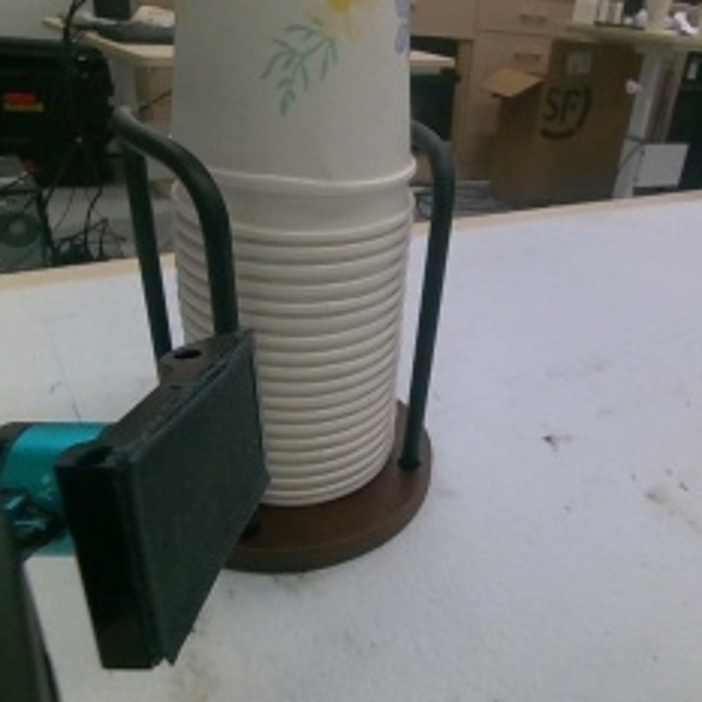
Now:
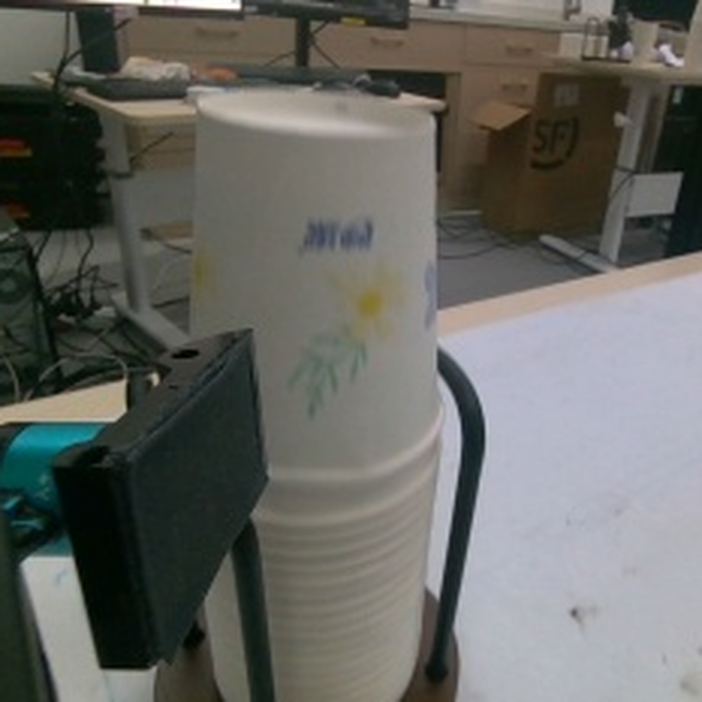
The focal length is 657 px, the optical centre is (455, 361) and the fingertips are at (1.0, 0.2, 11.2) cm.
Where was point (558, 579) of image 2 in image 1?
[535, 414]
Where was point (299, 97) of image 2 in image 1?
out of view
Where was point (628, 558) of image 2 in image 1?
[605, 403]
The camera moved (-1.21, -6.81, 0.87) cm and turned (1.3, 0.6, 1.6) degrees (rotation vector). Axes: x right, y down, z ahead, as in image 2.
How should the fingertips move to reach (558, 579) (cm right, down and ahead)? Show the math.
Match in image 1: (535, 414)
Lens distortion: small
Corrected for the turn = (535, 414) rotated by (-1.3, -0.6, -1.6) degrees = (530, 427)
Disparity in y = 427 - 579 = -152 px
Pixels from centre = 427 - 361 = 66 px
Depth = (focal length * move down - pixels from centre * move ahead) / disparity = (657 * (-6.81) - 66 * 0.87) / (-152) = (-4474.17 - 57.42) / (-152) = -4531.59 / (-152) = 29.8 cm
Right of the camera = (x - centre x) * depth / focal length = (558 - 455) * 29.8 / 657 = 4.7 cm
Down from the camera = (y - centre y) * depth / focal length = (579 - 361) * 29.8 / 657 = 9.9 cm
From the fingertips = (right, down, depth) - fingertips = (4.7, 9.9, 29.8) - (1.0, 0.2, 11.2) = (3.7, 9.7, 18.6) cm
Would closing now pinch that exact spot? no
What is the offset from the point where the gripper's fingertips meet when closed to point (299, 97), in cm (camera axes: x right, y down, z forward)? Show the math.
Match in image 1: out of view, so can't triangulate
Depth by eye ~ 14.9 cm
Right of the camera = (x - centre x) * depth / focal length = (299 - 455) * 14.9 / 657 = -3.5 cm
Down from the camera = (y - centre y) * depth / focal length = (97 - 361) * 14.9 / 657 = -6.0 cm
From the fingertips = (right, down, depth) - fingertips = (-3.5, -6.0, 14.9) - (1.0, 0.2, 11.2) = (-4.5, -6.2, 3.7) cm
Would closing now pinch that exact spot? no
